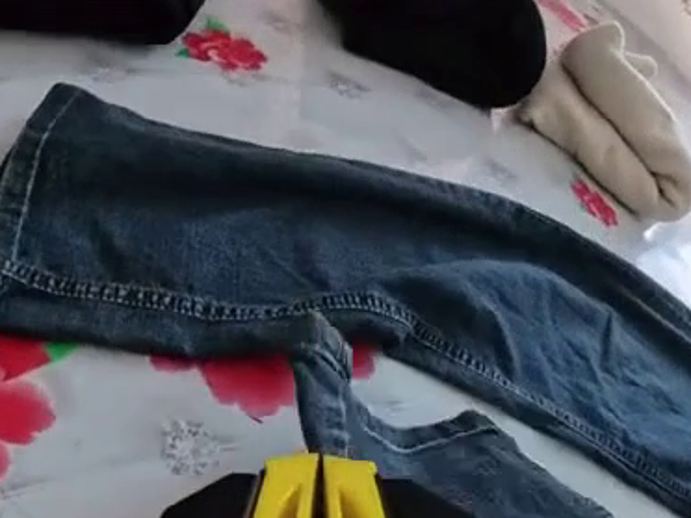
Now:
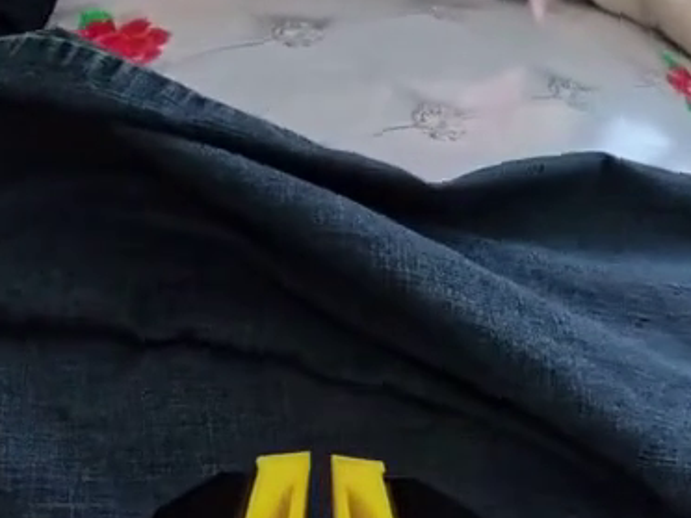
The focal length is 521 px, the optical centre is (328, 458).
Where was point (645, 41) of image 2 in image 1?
[562, 159]
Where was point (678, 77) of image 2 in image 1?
[580, 187]
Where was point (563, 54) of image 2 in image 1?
[505, 154]
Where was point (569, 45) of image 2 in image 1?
[510, 149]
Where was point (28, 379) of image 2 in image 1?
[164, 211]
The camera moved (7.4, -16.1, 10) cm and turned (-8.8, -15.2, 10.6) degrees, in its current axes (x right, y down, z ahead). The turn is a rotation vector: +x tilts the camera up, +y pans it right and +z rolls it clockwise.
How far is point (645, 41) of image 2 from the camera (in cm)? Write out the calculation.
Same point in image 1: (562, 159)
Lens distortion: too large to triangulate
Depth ~ 32.4 cm
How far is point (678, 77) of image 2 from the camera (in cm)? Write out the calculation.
Same point in image 1: (580, 187)
Lens distortion: too large to triangulate
Depth ~ 31.7 cm
